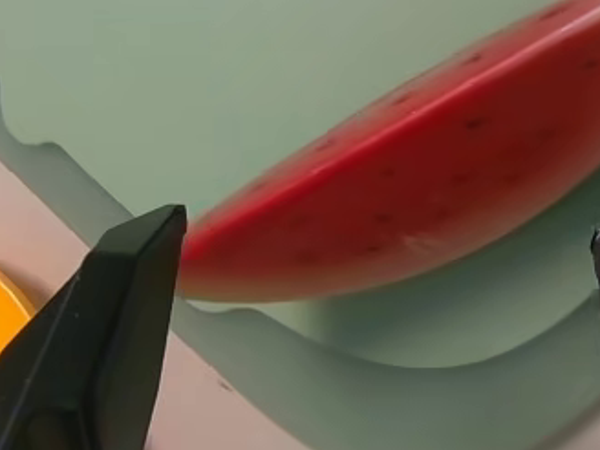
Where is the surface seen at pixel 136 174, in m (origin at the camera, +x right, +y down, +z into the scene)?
(-0.059, -0.018, 0.262)

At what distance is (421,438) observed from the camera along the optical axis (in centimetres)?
21.7

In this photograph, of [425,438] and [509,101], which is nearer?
[509,101]

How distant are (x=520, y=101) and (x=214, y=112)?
0.453 ft

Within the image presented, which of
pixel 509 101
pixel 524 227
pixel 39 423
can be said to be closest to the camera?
pixel 39 423

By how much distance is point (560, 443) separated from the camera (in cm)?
19.6

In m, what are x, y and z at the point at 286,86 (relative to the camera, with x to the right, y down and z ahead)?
(-0.004, -0.045, 0.233)

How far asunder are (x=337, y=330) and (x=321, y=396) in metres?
0.023

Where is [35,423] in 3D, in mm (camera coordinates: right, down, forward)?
(-28, 21, 79)

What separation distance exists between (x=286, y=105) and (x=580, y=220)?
98 mm

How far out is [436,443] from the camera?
0.214m

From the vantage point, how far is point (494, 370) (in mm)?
205

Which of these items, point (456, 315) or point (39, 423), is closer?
point (39, 423)

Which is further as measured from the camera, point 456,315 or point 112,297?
point 456,315

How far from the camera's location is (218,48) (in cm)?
24.6

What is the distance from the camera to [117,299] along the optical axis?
95 millimetres

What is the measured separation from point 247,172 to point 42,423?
0.166m

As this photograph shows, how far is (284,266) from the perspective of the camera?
16.3 cm

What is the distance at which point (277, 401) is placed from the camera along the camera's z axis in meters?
0.241

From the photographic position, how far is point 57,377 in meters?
0.084

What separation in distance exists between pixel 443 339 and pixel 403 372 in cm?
1.8

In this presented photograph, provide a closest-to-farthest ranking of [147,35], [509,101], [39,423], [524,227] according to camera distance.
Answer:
1. [39,423]
2. [509,101]
3. [524,227]
4. [147,35]

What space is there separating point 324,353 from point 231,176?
66 millimetres
